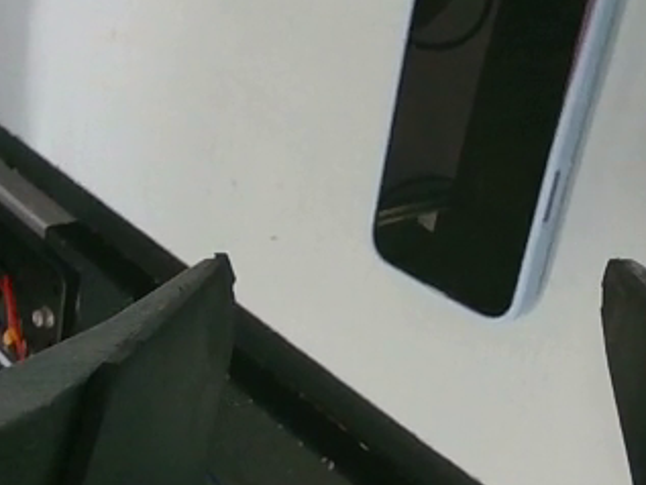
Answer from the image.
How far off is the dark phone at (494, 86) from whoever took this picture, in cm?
That's 26.4 cm.
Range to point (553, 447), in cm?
It's roughly 28.9 cm from the lens.
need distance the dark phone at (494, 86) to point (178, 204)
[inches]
That's roughly 8.3 in.
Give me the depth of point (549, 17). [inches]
9.6 in or so.
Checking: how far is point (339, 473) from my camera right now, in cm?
Roughly 37.0 cm.
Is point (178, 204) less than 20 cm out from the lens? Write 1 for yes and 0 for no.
0
